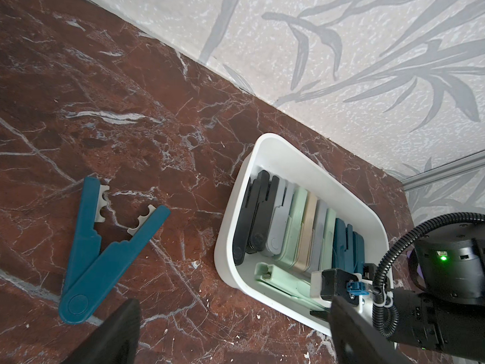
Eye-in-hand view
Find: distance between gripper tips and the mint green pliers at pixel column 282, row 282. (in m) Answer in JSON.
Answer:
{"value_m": 0.233}
